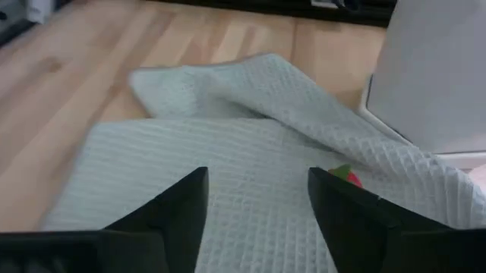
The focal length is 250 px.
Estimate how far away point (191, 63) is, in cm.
31.2
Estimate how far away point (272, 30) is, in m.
0.37
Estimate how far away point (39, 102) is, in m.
0.26
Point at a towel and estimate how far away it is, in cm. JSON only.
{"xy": [247, 121], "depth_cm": 22.7}
